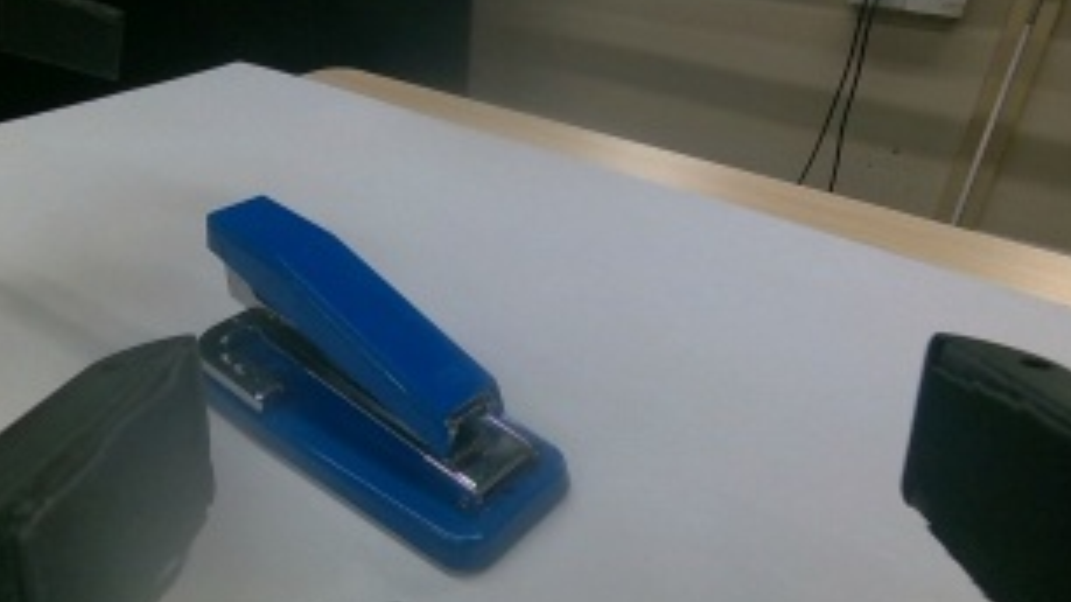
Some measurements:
1. Do you know how wide the blue stapler @ column 337, row 376 is? A rough figure will do. Reply in plain English.
The blue stapler @ column 337, row 376: about 6 centimeters.
2. the depth at the blue stapler @ column 337, row 376? A rough figure will do. Reply in plain English.
Roughly 23 centimeters from the viewpoint.
